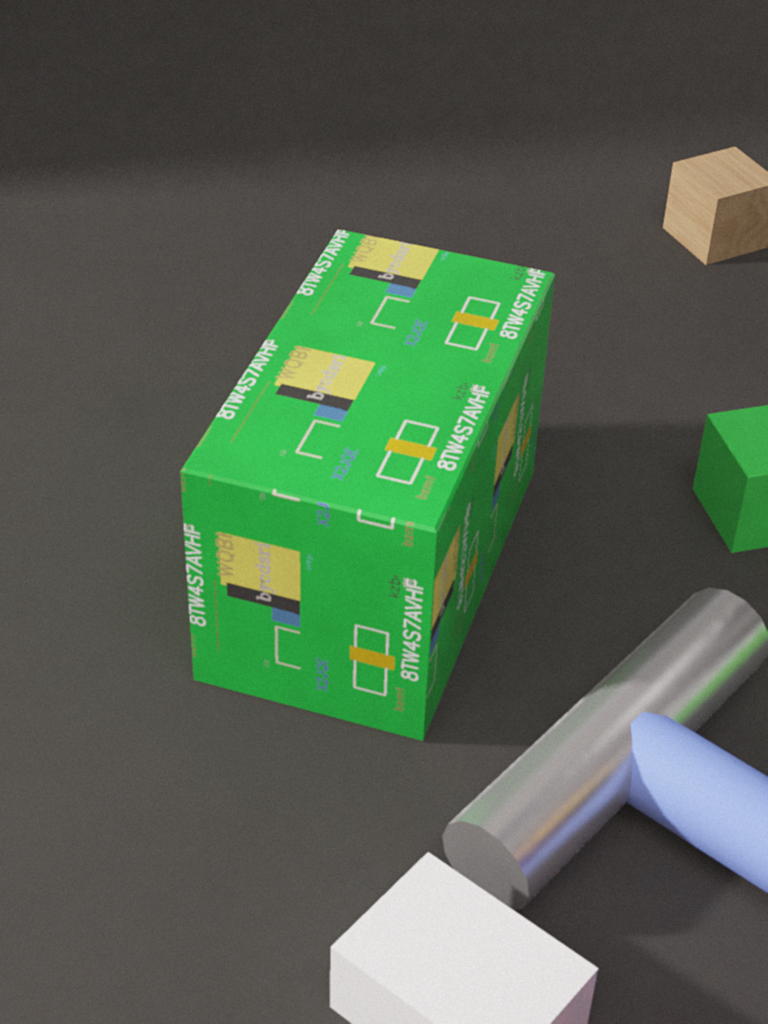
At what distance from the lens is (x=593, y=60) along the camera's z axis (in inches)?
30.34

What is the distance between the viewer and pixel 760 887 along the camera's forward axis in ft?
1.401

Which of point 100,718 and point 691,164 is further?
point 691,164

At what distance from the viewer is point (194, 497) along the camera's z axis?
438 millimetres

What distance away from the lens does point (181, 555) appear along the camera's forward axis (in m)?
0.523

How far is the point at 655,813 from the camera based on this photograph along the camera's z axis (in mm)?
439

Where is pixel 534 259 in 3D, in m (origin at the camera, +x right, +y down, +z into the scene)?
(0.056, -0.094, 0.649)

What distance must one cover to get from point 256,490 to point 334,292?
0.087 metres

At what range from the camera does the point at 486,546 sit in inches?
19.60

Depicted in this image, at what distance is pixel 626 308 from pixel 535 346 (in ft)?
0.448

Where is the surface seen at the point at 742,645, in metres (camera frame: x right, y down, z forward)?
(0.097, 0.036, 0.470)

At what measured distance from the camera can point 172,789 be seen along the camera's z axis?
1.494 ft

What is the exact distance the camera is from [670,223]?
66.3cm

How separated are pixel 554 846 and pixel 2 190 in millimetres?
378

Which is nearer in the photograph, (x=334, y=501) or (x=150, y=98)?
(x=334, y=501)

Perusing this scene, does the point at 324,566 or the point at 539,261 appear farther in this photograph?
the point at 539,261

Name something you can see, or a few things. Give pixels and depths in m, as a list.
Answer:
- box [366,481]: 0.431 m

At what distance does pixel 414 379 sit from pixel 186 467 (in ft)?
0.227
